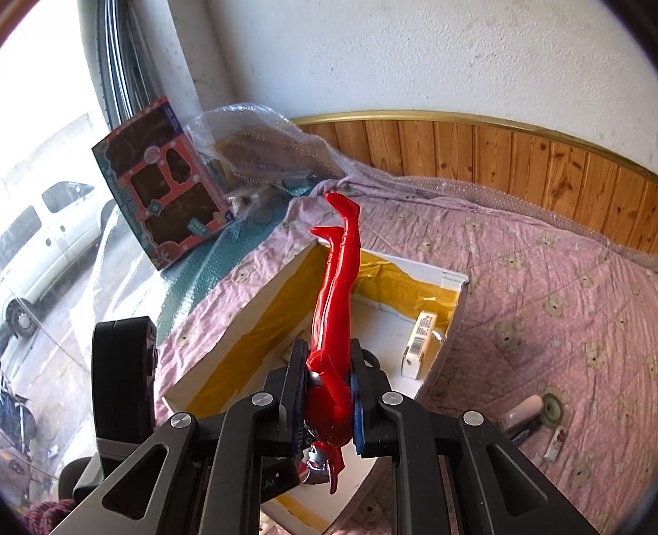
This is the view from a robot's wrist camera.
Range to the red toy package at [162, 194]? I need it in m. Leave out the unit.
0.655

Between the point at [528, 403] and the point at [171, 215], what's closest to the camera?
point at [528, 403]

Where along the depth axis is the point at [246, 418], counting from the camera? I need it in m. Leave out the unit.
0.066

How far is the point at [167, 290] from where the picture was taken? I need it in m. Leave out the unit.
0.605

Please tell me the depth of the point at [390, 195] as seen from the camera. I need it in m. Leave out the unit.
0.677

Range to the point at [435, 152]? I need it in m. Leave out the unit.
0.562

How far are the point at [171, 215] and the red toy package at [162, 194] from each other? I need it in m. Leave out the unit.
0.072

Checking: how far is the point at [489, 354] from my camera right now? I need it in m. Leave out the unit.
0.314

